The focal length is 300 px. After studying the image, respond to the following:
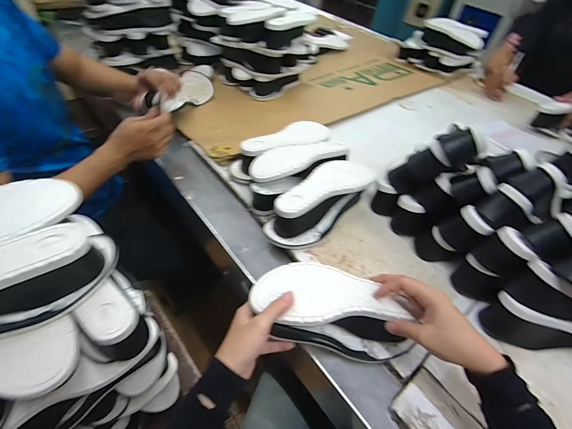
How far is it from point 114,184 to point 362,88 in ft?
2.710

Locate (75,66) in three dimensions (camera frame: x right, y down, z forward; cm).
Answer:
(-55.8, -39.3, 78.5)

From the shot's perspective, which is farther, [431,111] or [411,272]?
[431,111]

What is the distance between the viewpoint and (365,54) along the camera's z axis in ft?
4.003

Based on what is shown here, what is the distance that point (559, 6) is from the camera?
1.021 meters

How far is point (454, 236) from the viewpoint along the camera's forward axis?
1.642 ft

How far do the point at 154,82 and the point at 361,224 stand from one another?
56.0 cm

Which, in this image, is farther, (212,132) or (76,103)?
(76,103)

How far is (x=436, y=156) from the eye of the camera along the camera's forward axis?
50.2 centimetres

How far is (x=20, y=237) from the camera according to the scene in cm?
32.1

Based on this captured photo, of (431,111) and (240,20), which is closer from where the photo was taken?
(240,20)

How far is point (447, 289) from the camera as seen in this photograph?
1.698ft

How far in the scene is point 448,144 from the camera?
475mm

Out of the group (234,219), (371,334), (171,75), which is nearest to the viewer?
(371,334)

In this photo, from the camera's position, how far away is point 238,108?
845 millimetres

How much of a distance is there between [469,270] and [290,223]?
1.007 feet

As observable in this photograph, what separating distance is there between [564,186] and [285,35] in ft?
2.538

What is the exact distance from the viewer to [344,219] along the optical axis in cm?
58.4

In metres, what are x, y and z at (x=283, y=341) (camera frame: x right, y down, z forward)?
(-0.003, 0.176, 0.412)

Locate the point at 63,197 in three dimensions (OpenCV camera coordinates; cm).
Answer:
(-27.9, -2.2, 37.1)

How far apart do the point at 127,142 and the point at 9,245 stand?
0.319m

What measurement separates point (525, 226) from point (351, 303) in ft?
1.005

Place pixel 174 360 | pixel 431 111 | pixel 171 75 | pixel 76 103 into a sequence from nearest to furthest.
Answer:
pixel 174 360, pixel 171 75, pixel 431 111, pixel 76 103
